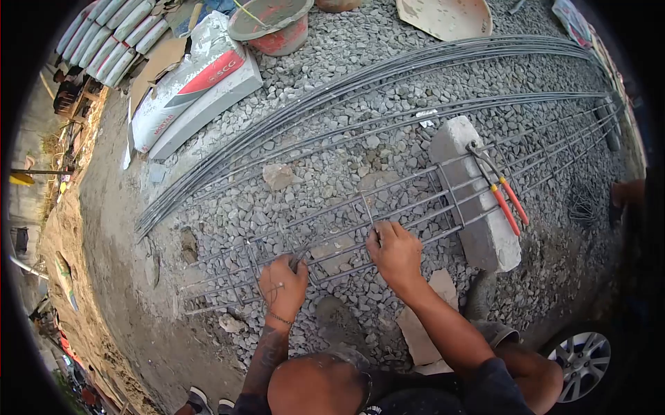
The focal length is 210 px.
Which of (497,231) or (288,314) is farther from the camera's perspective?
(497,231)

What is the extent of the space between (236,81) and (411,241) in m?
0.672

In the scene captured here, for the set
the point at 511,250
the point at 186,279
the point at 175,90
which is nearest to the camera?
the point at 511,250

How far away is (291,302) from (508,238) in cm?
44.1

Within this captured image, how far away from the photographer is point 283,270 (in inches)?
13.26

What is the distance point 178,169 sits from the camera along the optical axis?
0.655m

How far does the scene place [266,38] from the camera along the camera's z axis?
458 millimetres

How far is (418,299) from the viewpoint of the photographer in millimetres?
286

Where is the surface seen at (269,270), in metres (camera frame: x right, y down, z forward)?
(-0.108, 0.094, 0.331)

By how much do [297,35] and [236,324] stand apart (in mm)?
964

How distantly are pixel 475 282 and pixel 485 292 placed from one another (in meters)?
0.047

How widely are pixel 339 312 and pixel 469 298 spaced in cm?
38.7

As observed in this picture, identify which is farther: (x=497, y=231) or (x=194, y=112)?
(x=194, y=112)

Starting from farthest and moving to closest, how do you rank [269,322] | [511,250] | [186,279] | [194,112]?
[186,279]
[194,112]
[511,250]
[269,322]

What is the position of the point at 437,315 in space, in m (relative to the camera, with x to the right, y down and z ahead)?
(0.154, 0.153, 0.265)

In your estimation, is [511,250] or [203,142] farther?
[203,142]

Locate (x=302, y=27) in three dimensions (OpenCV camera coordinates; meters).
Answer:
(-0.103, -0.598, 0.477)

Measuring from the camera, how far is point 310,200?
0.594 meters

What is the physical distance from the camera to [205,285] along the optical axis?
2.042 feet

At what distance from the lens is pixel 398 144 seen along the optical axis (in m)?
0.586

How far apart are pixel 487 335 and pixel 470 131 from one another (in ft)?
1.586

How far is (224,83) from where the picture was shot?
536mm

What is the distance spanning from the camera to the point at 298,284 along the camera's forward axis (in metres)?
0.335
